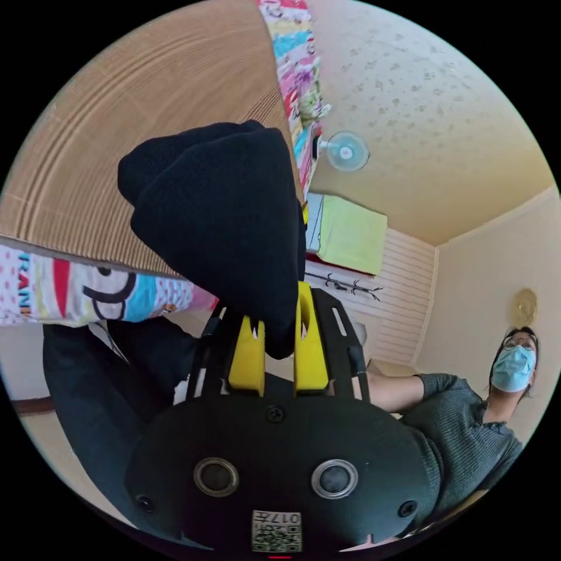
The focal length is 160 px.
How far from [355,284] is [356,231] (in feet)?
2.186

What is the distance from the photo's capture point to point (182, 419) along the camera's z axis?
0.041m

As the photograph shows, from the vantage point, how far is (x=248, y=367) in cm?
6.9

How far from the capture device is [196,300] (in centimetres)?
33.9

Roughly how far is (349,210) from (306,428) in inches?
88.00

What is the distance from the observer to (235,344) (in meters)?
0.078

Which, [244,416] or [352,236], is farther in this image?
[352,236]

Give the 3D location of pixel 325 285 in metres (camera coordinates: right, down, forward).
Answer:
(0.551, -0.023, 2.058)

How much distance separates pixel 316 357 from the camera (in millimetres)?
73

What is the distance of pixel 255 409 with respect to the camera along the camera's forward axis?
0.155ft

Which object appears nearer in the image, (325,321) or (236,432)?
(236,432)

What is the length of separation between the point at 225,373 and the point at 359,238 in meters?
2.131

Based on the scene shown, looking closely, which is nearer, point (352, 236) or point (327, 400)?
point (327, 400)

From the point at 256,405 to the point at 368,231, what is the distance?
2.232 meters

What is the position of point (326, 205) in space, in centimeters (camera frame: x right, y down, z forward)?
(55.1, -101.0, 186.3)

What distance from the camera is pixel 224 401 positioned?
0.049 meters

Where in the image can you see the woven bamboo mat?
(158, 99)

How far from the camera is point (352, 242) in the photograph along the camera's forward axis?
6.079 feet
